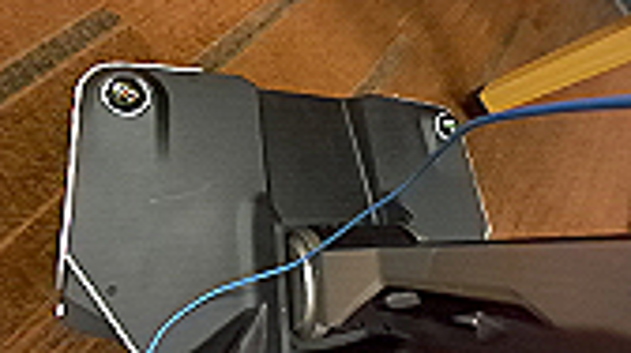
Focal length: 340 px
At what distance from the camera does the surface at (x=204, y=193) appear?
Approximately 43.1 cm.

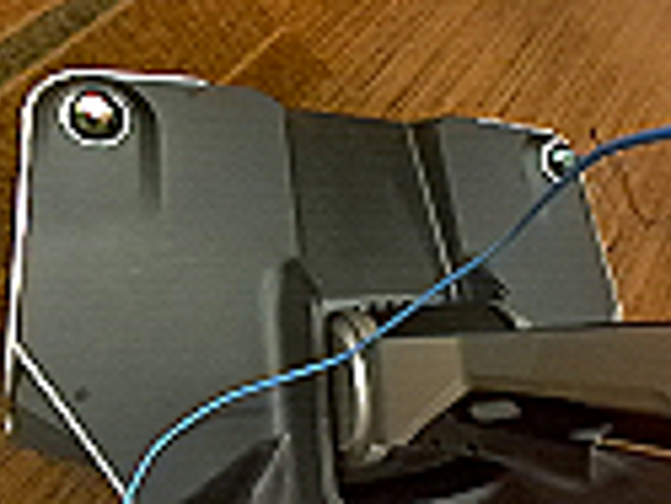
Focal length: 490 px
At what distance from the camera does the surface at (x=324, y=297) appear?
Approximately 48.9 cm.

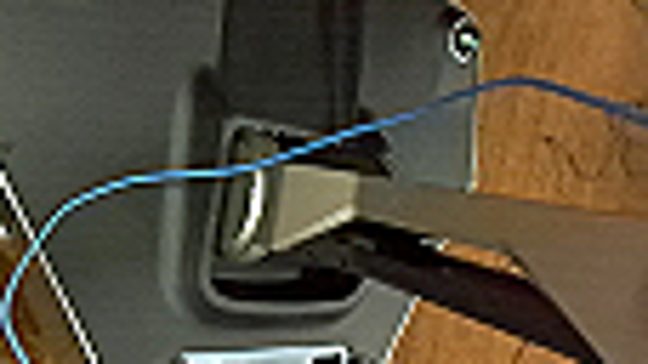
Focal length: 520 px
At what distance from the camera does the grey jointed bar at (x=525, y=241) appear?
Approximately 28.3 cm.

